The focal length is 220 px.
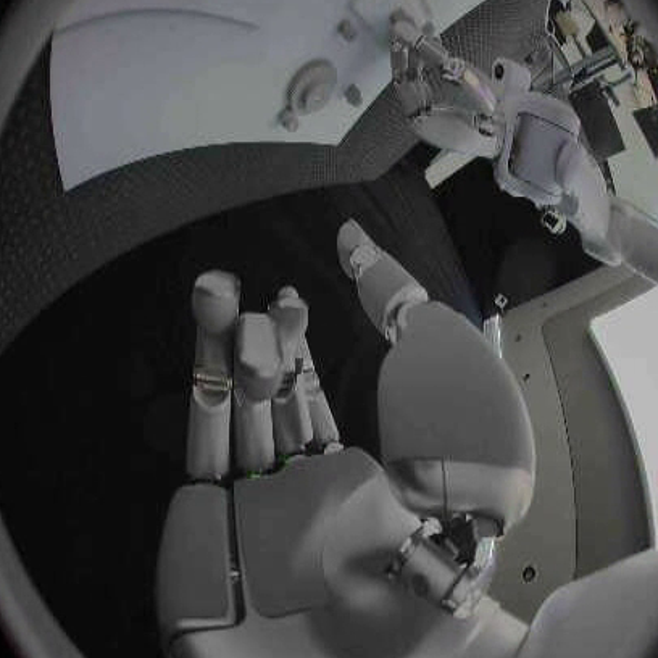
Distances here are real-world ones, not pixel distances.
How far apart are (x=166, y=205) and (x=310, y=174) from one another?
0.29m

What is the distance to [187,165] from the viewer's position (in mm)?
183

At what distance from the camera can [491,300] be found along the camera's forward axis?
222.3 cm

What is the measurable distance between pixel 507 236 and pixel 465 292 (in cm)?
79.8

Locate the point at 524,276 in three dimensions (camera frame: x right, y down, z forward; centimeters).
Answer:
(237.5, -50.9, 194.8)

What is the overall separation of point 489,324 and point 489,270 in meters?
0.54

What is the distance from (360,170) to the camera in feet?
1.78

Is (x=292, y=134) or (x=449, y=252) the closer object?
(x=292, y=134)

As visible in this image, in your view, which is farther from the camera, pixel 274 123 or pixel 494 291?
pixel 494 291

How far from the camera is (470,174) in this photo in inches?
75.19

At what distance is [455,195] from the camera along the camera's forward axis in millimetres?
2060

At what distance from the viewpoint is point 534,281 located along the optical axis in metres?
1.90

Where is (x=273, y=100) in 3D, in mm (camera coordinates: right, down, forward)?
(-64, -197, 182)

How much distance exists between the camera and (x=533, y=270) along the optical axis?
1875mm

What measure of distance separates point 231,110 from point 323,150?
0.744 feet

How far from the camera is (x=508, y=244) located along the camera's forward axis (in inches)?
76.49

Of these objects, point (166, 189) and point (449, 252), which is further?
point (449, 252)

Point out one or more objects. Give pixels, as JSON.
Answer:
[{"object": "board", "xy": [173, 52]}]
